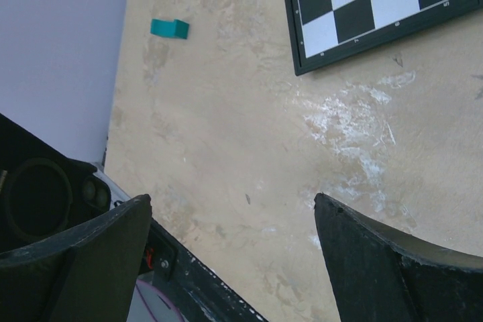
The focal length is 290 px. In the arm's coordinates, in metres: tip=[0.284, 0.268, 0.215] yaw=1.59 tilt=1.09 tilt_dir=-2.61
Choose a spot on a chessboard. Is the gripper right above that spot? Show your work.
Chessboard: pixel (337, 27)
Spot straight below the gripper: (366, 200)
Gap right in the image ~ -0.011 m
Gap up in the image ~ 0.172 m
Image right, in the arm's axes = (cos(yaw), sin(yaw)) = (cos(1.59), sin(1.59)) = (-0.019, 1.000)
Image up, in the arm's axes = (-sin(yaw), cos(yaw)) = (-1.000, -0.019)
Move = gap right * image right + gap up * image up = -0.011 * (-0.019, 1.000) + 0.172 * (-1.000, -0.019) = (-0.172, -0.014) m
Goal = tip + move = (0.284, 0.268) + (-0.172, -0.014) = (0.112, 0.254) m
Length of the move = sqrt((-0.172)**2 + (-0.014)**2) = 0.173 m
Lined up (within 0.02 m)? 0.173 >= 0.02, so no
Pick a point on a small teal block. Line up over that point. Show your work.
Small teal block: pixel (170, 29)
Spot straight below the gripper: (366, 200)
Gap right in the image ~ -0.286 m
Gap up in the image ~ 0.269 m
Image right, in the arm's axes = (cos(yaw), sin(yaw)) = (cos(1.59), sin(1.59)) = (-0.019, 1.000)
Image up, in the arm's axes = (-sin(yaw), cos(yaw)) = (-1.000, -0.019)
Move = gap right * image right + gap up * image up = -0.286 * (-0.019, 1.000) + 0.269 * (-1.000, -0.019) = (-0.264, -0.291) m
Goal = tip + move = (0.284, 0.268) + (-0.264, -0.291) = (0.020, -0.023) m
Length of the move = sqrt((-0.264)**2 + (-0.291)**2) = 0.393 m
Lined up already (within 0.02 m)? 0.393 >= 0.02, so no
